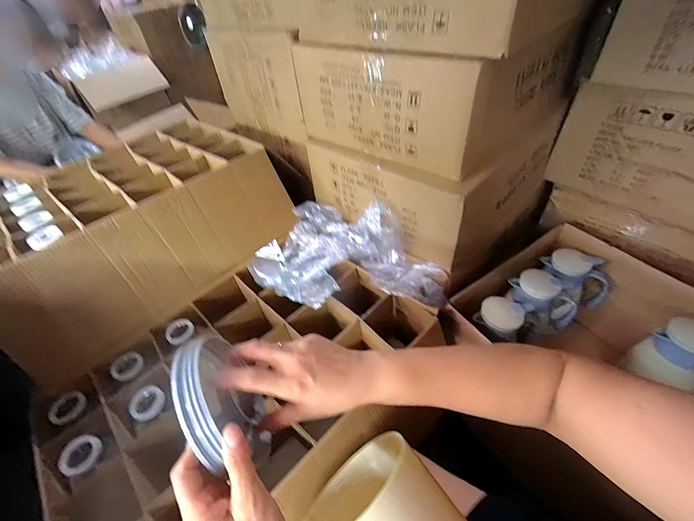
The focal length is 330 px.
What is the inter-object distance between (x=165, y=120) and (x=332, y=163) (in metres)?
1.318

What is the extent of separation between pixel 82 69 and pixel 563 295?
254.9cm

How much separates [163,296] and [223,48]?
0.764 meters

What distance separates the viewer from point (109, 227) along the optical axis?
2.201 ft

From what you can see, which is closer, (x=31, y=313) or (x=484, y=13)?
(x=484, y=13)

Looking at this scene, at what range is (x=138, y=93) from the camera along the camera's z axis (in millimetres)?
2015

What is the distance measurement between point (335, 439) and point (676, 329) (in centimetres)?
75.8

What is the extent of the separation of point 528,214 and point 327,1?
2.723 ft

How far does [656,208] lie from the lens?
2.823 ft

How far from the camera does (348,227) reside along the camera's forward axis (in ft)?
2.705

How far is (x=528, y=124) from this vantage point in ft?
2.915

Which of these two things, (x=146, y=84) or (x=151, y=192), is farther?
(x=146, y=84)

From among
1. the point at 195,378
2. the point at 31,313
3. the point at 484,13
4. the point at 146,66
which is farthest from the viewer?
the point at 146,66

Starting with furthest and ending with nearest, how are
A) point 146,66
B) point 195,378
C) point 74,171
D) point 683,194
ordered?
point 146,66 > point 74,171 > point 683,194 > point 195,378

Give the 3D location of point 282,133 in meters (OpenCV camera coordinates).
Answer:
(-0.197, -0.390, 1.005)

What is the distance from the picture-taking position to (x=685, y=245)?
2.738ft

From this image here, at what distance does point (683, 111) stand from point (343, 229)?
783 mm

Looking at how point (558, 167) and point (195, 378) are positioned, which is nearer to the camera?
point (195, 378)

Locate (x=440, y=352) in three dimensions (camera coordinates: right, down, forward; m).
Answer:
(0.102, 0.099, 0.355)

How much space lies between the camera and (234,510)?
0.247 meters

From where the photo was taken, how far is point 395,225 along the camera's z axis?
2.550 ft

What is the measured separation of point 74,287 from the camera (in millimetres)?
647

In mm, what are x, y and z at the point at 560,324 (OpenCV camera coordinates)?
(579, 172, 884)
